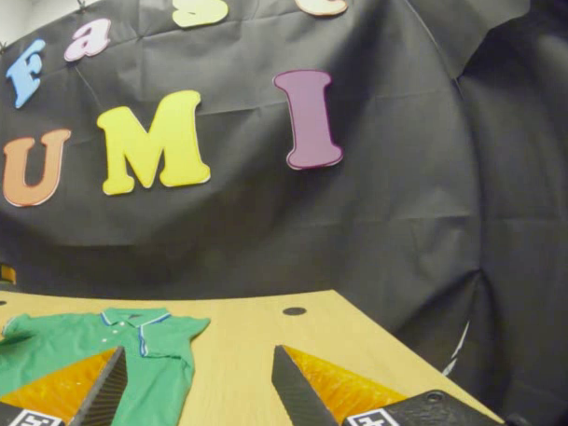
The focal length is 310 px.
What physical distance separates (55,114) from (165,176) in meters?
0.557

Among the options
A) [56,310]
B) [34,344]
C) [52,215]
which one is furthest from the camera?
[52,215]

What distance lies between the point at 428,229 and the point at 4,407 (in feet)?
2.671

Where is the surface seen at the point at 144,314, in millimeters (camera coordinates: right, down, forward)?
(-318, 277, 610)

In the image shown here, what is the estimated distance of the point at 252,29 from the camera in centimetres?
80.1

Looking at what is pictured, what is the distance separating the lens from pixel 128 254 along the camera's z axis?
31.10 inches

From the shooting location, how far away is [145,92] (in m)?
0.796

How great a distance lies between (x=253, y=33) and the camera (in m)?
0.800

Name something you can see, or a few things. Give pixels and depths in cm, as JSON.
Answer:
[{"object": "table", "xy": [294, 310], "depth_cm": 66.3}, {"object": "shirt", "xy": [65, 349], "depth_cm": 37.9}]

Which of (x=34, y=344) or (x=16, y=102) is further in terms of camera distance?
(x=16, y=102)

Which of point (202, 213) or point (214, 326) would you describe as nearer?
point (214, 326)

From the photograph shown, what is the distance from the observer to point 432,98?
0.742 metres

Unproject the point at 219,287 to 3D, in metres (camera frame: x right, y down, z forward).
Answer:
(-0.178, 0.243, 0.816)

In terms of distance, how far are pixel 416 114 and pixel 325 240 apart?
1.606 ft

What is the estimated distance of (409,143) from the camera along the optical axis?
0.753 meters

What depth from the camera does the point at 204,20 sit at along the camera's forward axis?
2.634 feet

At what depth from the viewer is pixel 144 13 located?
0.794m

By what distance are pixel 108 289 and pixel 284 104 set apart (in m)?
0.826
